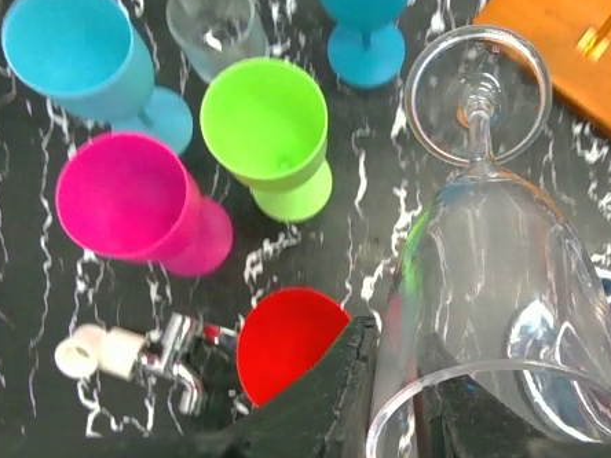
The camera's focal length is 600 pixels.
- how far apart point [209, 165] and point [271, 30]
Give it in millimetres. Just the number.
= 146
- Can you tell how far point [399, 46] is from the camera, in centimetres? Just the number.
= 58.1
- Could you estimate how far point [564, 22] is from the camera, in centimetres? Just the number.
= 55.4
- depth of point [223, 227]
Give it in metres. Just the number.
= 0.546
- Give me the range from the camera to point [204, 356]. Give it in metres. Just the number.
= 0.549
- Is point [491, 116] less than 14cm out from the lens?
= no
